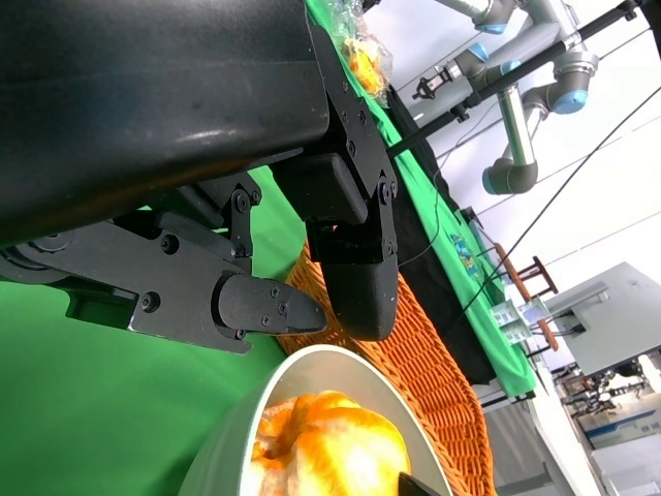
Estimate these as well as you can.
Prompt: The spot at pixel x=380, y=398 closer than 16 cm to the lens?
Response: No

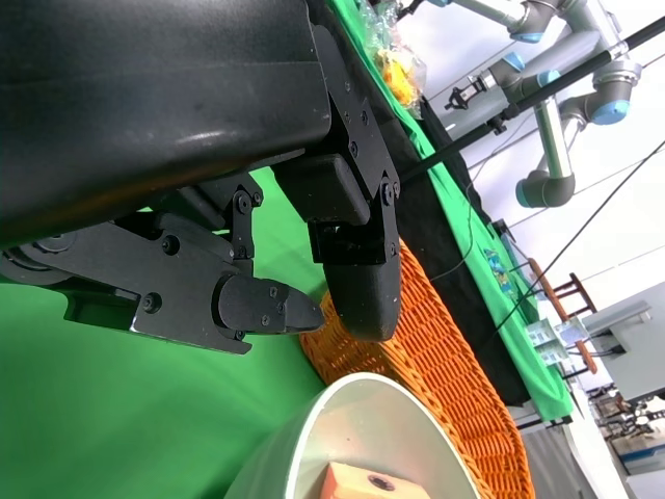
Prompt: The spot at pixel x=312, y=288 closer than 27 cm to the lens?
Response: No

